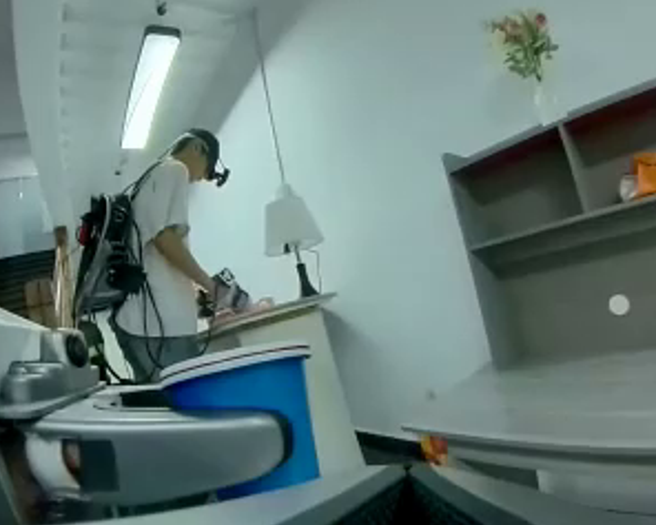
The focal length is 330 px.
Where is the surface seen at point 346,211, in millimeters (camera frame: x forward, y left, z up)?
(1440, -76, 217)

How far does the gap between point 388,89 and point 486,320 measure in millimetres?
904

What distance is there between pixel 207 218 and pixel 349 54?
6.711 ft

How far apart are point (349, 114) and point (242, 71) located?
126.1cm

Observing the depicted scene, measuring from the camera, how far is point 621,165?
1.907 feet

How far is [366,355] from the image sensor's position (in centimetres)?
142.6

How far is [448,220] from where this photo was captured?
3.355 ft

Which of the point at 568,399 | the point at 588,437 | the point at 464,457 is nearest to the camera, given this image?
the point at 588,437

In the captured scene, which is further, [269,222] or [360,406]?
[360,406]

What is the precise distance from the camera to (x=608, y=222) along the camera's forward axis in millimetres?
611

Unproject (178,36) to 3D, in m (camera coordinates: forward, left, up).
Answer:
(1.760, 0.889, 1.272)

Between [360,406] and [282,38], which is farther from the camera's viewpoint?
[282,38]

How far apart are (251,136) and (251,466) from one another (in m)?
2.252

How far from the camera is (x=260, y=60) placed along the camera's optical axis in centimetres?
200.1

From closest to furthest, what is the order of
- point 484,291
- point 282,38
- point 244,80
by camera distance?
1. point 484,291
2. point 282,38
3. point 244,80

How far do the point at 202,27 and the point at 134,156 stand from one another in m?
1.846

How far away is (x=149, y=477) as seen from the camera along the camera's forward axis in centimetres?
10.2

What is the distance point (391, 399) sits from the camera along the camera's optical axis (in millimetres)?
1326

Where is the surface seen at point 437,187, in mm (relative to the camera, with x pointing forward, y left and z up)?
(1044, -345, 252)

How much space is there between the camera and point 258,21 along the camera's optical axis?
202.5cm

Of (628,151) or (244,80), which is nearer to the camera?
(628,151)

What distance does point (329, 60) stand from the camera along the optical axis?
146.0 centimetres

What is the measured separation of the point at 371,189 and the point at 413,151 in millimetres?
247
